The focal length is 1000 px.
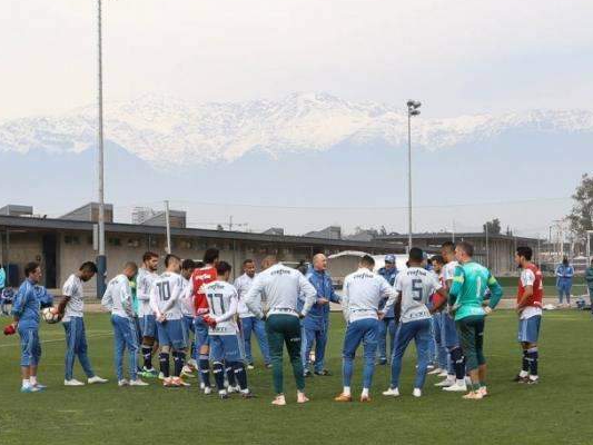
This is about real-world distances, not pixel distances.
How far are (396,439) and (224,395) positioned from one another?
13.5 ft

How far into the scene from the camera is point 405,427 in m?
11.1

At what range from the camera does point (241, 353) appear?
14.5 m

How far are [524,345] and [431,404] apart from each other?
2839 millimetres

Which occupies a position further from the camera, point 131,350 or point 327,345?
point 327,345

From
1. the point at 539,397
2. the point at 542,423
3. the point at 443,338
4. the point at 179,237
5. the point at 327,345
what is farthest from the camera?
the point at 179,237

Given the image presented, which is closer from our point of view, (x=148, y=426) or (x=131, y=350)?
(x=148, y=426)

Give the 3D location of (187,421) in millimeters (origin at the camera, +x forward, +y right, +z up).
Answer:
(11893, -1289, -2348)

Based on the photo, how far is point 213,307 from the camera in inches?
548

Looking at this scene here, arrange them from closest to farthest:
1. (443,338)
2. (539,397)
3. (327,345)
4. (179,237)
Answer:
(539,397) < (443,338) < (327,345) < (179,237)

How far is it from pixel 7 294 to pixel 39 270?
2537 cm

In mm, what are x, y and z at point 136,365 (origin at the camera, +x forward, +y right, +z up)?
(15931, -2539, -2265)

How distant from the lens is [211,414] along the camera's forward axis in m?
12.4

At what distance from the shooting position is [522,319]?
1537cm

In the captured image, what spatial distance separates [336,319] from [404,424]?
79.6 ft

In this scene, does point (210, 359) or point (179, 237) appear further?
point (179, 237)

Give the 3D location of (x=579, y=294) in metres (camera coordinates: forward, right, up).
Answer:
(53.07, 14.92, -3.79)

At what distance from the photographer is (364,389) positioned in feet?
44.4

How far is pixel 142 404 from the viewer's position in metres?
13.5

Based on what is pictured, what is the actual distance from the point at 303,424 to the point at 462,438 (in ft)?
6.58

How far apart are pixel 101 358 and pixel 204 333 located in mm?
5888

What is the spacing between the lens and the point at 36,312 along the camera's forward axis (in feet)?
49.6

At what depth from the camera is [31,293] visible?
15.0 metres
